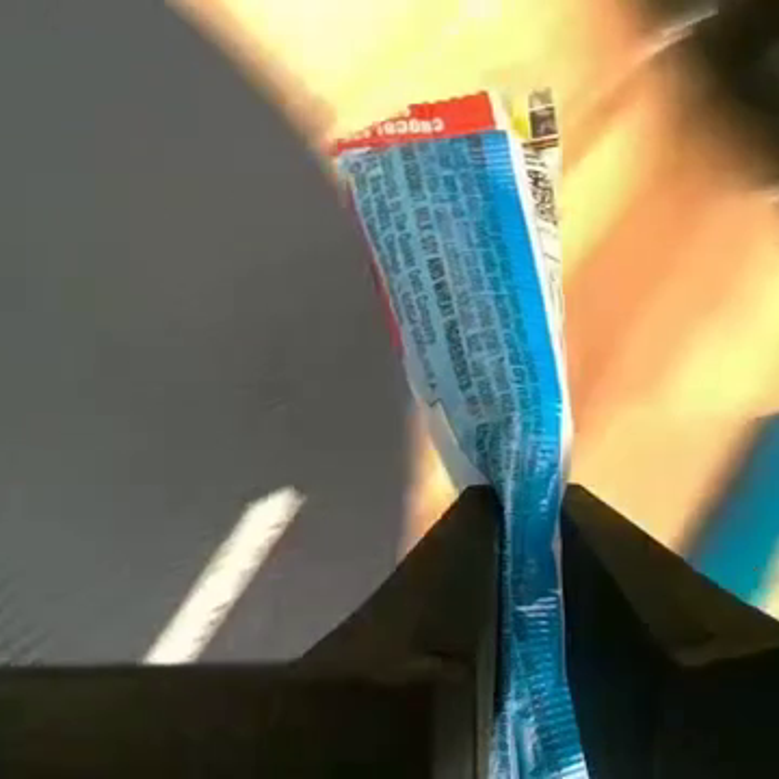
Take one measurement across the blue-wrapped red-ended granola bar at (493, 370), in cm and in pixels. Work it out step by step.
Physical size ~ 8.1 cm
Edge pixels: (426, 105), (564, 646)
Size in the image = sqrt((564 - 426)**2 + (646 - 105)**2) = 558 px
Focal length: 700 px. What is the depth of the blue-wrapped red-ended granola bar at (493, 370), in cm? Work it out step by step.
Distance = focal length * physical size / size in the image = 700 * 8.1 / 558 = 10.2 cm
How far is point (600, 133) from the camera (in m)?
0.332
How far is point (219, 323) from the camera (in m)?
0.247
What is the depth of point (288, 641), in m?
0.249
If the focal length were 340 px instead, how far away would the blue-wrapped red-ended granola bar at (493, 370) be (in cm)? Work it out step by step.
Distance = focal length * physical size / size in the image = 340 * 8.1 / 558 = 4.9 cm
